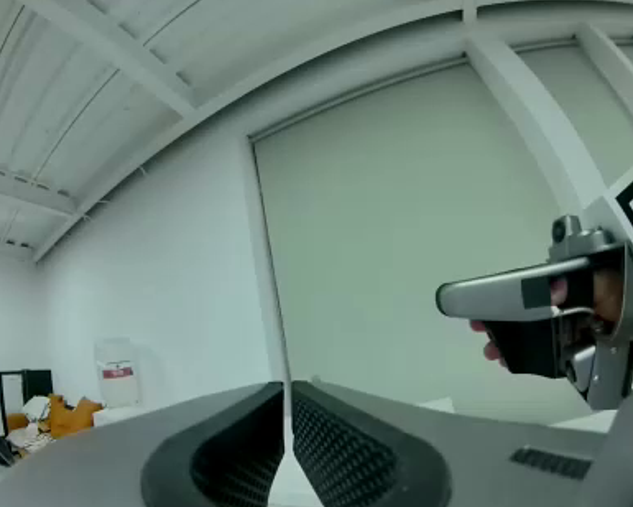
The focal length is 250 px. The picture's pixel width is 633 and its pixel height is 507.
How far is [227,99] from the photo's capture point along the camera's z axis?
1.49 m

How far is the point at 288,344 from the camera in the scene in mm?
1327

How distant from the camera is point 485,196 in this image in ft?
3.95

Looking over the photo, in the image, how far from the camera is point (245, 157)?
159.8 centimetres

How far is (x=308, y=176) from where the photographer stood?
5.020 ft

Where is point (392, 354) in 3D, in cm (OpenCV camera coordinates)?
(38.4, 49.9, 117.1)

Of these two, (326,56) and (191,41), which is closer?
(191,41)

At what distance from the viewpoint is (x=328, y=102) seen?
62.63 inches

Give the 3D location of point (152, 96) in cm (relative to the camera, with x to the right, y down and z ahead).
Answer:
(-115.6, -116.8, 141.4)

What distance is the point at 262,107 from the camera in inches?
61.74

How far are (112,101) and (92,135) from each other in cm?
42.8

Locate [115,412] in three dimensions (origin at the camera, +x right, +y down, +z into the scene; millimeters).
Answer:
(-1269, 1025, 1118)

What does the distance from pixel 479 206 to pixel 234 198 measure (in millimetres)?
1388

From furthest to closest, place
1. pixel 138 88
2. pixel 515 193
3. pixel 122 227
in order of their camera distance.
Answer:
pixel 122 227
pixel 138 88
pixel 515 193

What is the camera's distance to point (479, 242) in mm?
1170

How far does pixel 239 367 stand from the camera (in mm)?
1208

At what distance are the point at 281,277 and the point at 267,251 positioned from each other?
0.19 meters

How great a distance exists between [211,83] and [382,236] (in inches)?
61.89

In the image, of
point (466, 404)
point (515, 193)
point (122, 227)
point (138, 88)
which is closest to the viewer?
point (466, 404)

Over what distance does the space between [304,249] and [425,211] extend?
68.9 centimetres

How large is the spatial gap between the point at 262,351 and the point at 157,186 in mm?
1592

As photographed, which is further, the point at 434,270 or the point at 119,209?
the point at 119,209

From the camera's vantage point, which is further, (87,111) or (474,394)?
(87,111)
